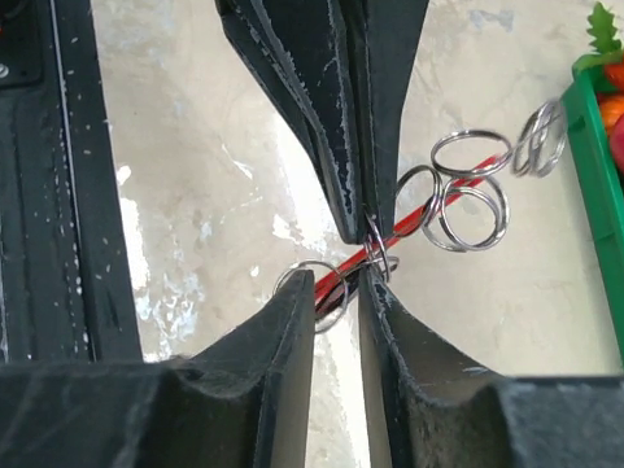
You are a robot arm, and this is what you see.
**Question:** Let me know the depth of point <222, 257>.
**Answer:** 47.4 centimeters

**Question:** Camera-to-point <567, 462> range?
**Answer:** 3.0 centimeters

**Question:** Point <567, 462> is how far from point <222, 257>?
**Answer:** 45.5 centimeters

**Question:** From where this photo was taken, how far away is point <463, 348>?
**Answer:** 46.8 centimeters

